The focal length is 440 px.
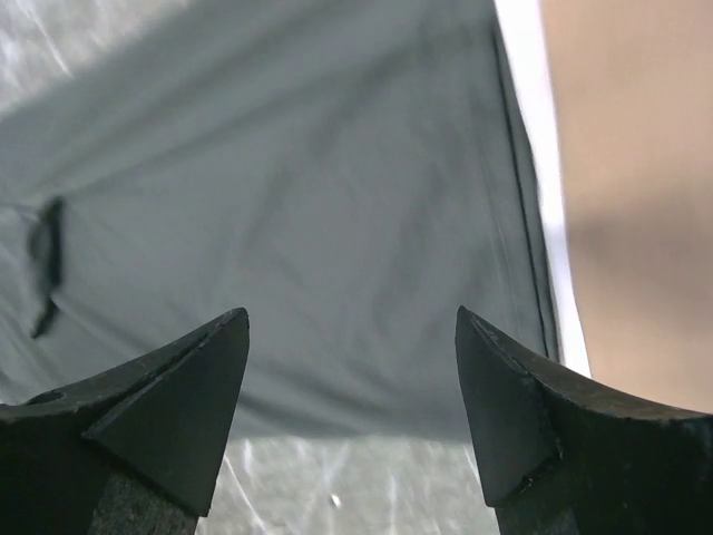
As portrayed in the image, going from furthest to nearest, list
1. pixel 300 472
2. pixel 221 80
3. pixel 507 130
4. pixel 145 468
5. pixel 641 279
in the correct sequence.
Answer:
pixel 300 472
pixel 221 80
pixel 507 130
pixel 641 279
pixel 145 468

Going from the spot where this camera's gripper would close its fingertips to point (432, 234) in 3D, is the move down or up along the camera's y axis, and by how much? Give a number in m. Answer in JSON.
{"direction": "up", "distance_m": 0.037}

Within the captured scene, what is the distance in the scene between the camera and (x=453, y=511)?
0.961ft

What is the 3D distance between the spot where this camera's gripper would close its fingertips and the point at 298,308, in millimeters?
165

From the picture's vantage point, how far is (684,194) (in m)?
0.152

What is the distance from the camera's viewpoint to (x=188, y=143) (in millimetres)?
317

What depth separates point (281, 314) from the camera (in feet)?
1.034

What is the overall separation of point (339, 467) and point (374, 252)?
16.7 cm

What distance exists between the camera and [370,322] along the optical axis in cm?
28.8

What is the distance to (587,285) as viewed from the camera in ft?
0.576

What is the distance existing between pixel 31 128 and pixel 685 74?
0.470 metres

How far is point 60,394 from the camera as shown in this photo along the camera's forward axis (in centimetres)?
7.8

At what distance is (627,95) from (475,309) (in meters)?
0.138

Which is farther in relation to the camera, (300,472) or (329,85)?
(300,472)

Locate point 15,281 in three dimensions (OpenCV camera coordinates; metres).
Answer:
(-0.356, 0.016, 0.439)

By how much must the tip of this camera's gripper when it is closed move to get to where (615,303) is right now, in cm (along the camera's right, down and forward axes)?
(10.4, -0.3, 2.3)

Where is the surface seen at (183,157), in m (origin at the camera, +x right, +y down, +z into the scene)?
(-0.135, -0.079, 0.321)

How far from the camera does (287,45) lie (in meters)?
0.272

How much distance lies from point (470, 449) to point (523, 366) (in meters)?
0.212

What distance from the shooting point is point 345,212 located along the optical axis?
10.96 inches

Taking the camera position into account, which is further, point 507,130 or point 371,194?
point 371,194

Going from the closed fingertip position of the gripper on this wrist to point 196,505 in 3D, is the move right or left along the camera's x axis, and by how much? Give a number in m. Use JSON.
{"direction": "left", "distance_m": 0.035}

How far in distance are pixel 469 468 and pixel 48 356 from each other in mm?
426

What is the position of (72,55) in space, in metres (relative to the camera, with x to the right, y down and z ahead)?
(-0.233, -0.167, 0.345)

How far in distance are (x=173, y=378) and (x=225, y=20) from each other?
0.272 metres

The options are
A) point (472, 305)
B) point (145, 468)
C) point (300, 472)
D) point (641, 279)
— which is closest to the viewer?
point (145, 468)

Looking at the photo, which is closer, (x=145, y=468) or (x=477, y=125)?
(x=145, y=468)
